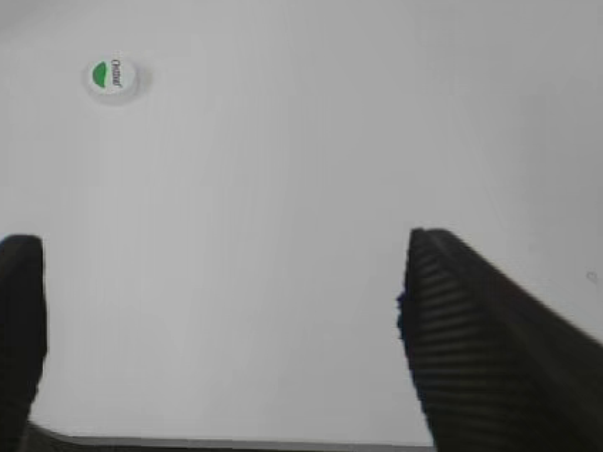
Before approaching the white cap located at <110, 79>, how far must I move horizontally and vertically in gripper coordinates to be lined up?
Left: 6.8 centimetres, then down: 7.2 centimetres.
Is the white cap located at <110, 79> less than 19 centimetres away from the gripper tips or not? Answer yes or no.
No.
